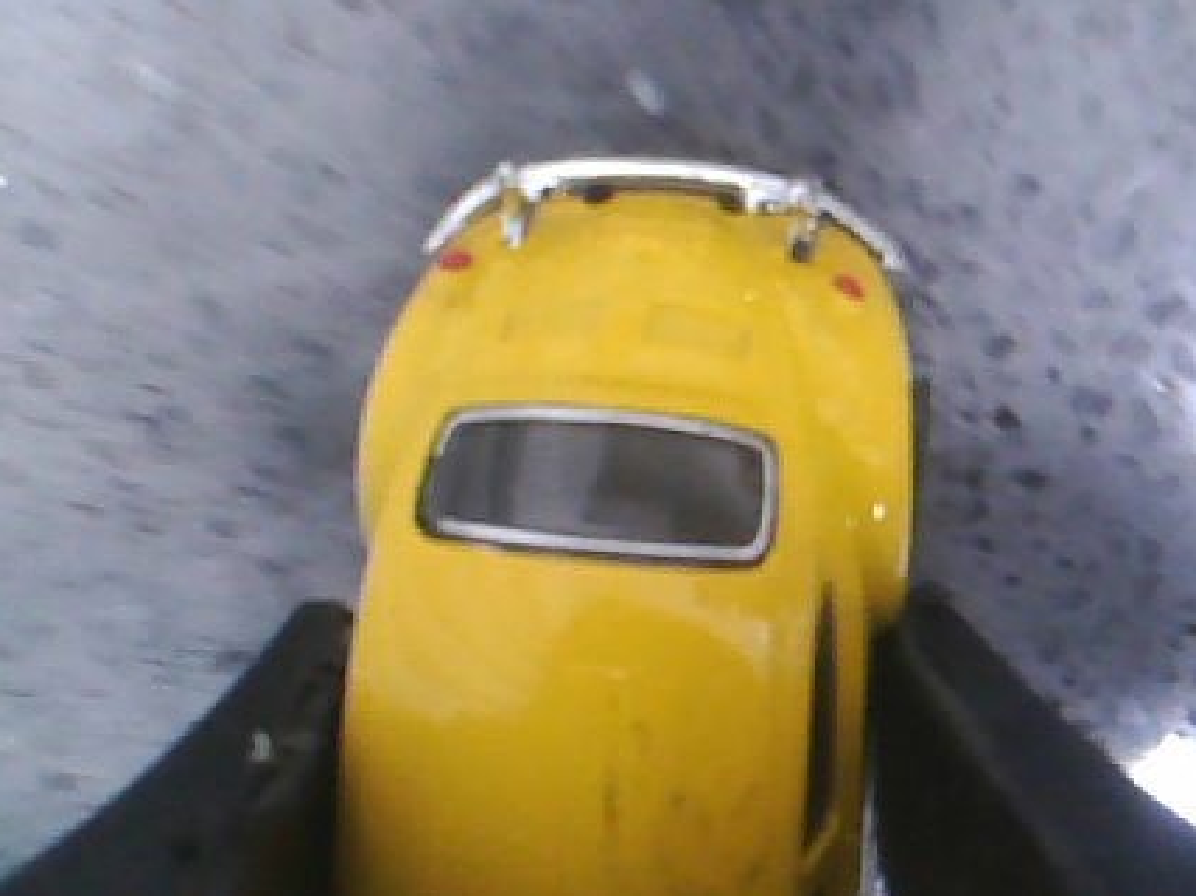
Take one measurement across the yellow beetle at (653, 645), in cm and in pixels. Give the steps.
Actual size ~ 3.6 cm
Opposite edges: (357, 627), (866, 658)
Apparent size = sqrt((866 - 357)**2 + (658 - 627)**2) = 510 px
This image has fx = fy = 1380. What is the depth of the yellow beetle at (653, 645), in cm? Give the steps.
Depth = focal length * actual size / apparent size = 1380 * 3.6 / 510 = 9.7 cm
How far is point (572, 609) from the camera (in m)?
0.093
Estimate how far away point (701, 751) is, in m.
0.092
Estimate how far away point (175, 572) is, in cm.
15.0
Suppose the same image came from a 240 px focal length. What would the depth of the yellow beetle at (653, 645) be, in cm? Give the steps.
Depth = focal length * actual size / apparent size = 240 * 3.6 / 510 = 1.7 cm
